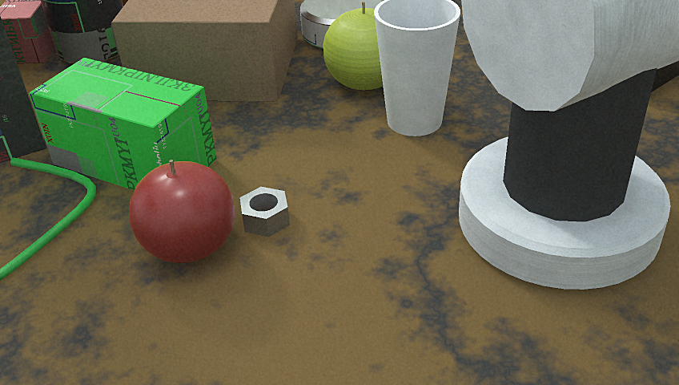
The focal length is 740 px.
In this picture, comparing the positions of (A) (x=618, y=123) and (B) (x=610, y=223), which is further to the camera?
(B) (x=610, y=223)

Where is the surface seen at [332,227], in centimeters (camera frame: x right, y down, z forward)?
(-0.5, 2.5, 52.5)

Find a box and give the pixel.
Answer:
(211,44)

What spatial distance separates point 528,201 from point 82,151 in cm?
33.5

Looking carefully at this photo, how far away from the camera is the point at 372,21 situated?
2.069 ft

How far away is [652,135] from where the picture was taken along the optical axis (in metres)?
0.60

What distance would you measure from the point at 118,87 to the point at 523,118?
301 millimetres

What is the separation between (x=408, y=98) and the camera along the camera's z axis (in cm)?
58.5

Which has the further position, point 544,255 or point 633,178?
point 633,178

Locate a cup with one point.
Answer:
[415,61]

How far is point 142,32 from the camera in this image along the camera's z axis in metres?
0.63

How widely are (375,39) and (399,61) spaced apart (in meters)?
0.07

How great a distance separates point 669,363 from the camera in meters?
0.42

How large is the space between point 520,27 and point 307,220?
0.21 metres

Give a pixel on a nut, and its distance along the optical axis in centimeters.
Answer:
(265, 219), 51.0 centimeters

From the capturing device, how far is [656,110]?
24.60 inches

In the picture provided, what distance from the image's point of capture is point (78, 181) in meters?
0.57

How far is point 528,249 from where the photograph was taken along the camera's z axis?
45.4 centimetres

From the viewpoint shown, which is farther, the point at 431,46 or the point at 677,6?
the point at 431,46

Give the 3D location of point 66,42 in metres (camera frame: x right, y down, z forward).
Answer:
(-0.262, -0.144, 0.714)
